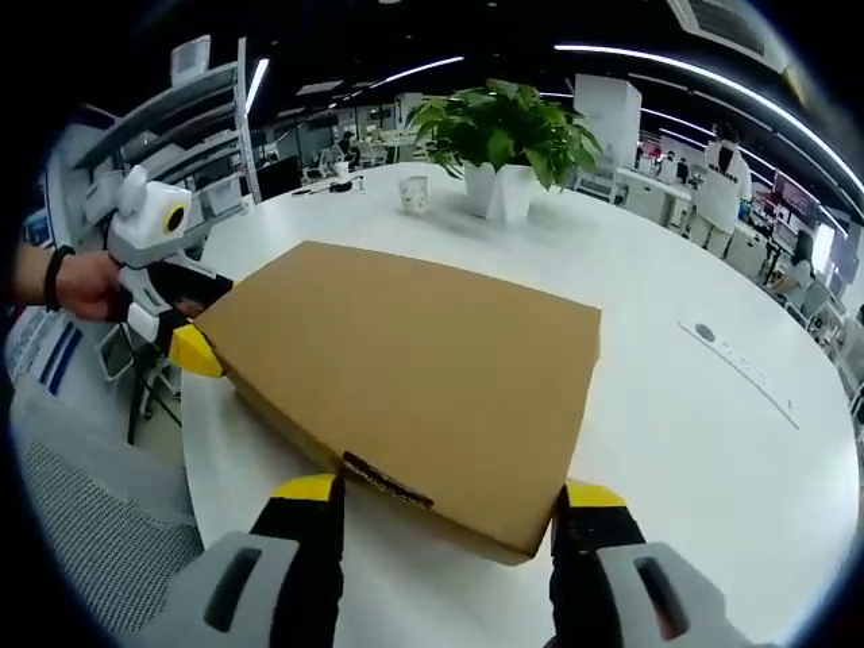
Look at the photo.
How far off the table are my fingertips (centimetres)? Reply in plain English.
I'd estimate 6.2 cm.
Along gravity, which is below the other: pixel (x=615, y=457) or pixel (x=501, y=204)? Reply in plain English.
It's pixel (x=615, y=457).
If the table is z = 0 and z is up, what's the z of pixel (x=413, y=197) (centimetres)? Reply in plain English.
It's 4.1 cm up.
